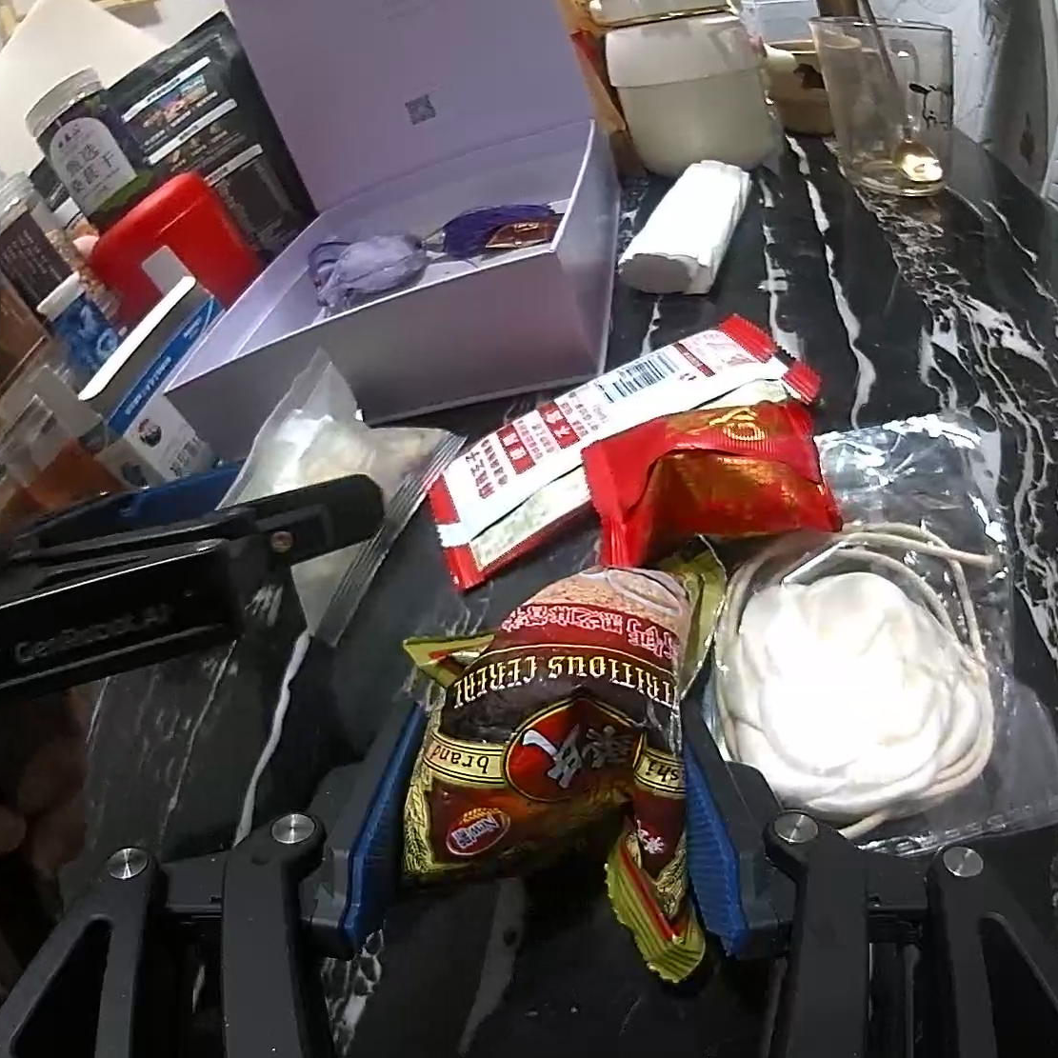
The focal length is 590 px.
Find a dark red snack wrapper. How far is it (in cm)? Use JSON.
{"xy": [712, 469], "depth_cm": 13.5}
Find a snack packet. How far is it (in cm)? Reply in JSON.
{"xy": [548, 735], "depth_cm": 9.0}
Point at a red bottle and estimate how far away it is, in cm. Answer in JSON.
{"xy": [184, 215], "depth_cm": 27.7}
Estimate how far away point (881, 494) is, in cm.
15.1
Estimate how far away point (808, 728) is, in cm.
10.8
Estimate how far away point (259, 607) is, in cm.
21.4
